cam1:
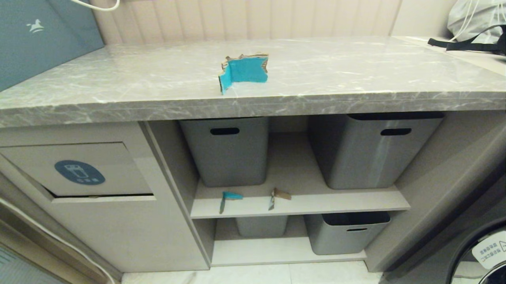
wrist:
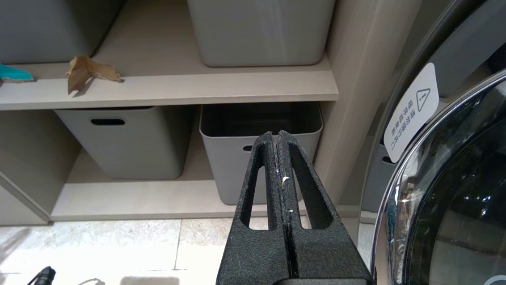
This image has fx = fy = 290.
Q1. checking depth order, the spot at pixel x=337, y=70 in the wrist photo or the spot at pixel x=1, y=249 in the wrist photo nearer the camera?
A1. the spot at pixel x=337, y=70 in the wrist photo

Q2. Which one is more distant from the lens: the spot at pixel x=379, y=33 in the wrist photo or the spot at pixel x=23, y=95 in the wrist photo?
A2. the spot at pixel x=23, y=95 in the wrist photo

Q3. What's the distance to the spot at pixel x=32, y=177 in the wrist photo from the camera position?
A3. 74.4 centimeters

